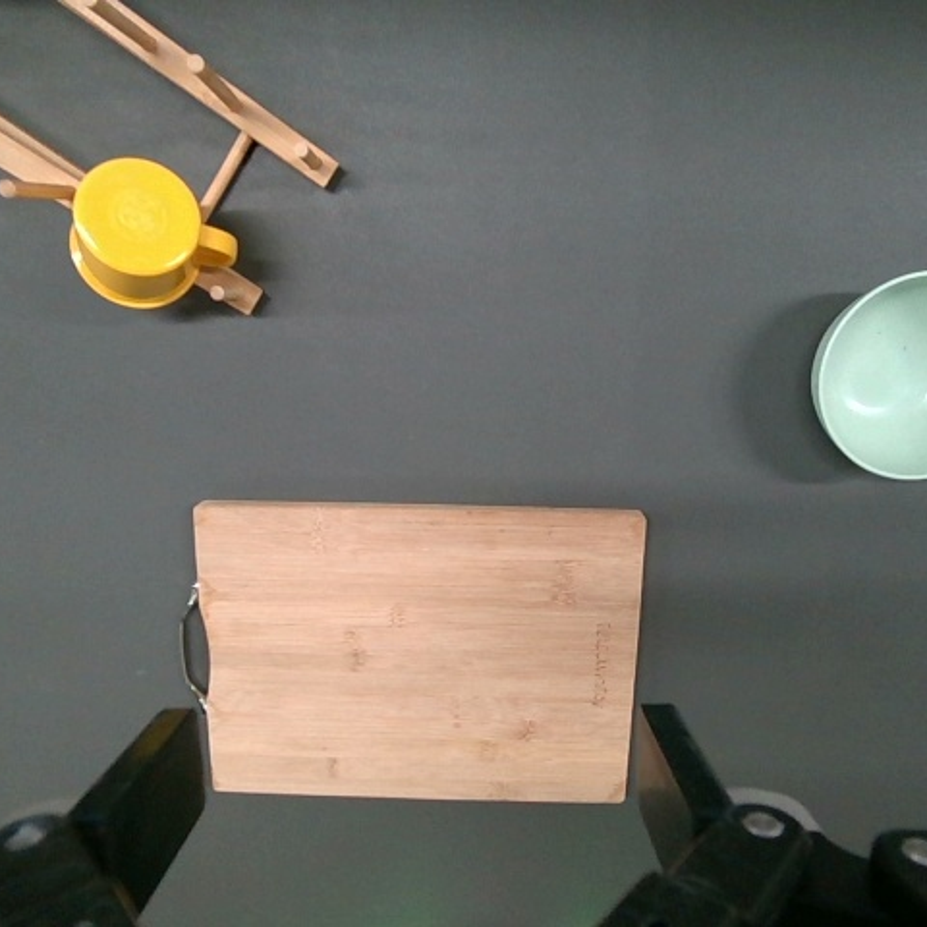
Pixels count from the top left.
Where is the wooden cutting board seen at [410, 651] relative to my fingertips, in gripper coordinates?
0.035 meters left, 0.109 meters down, 0.395 meters forward
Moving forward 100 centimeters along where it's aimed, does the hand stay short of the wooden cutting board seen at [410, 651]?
no
